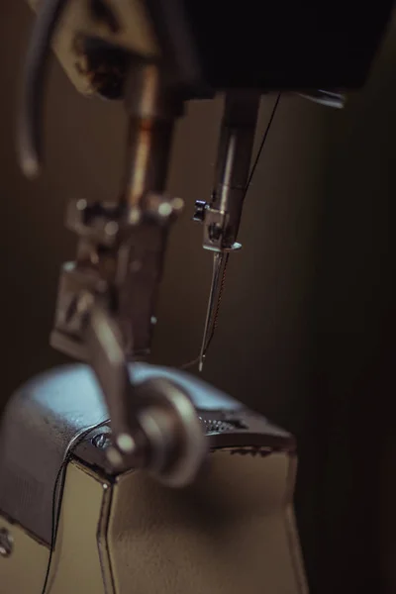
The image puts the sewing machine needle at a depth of 27 cm.
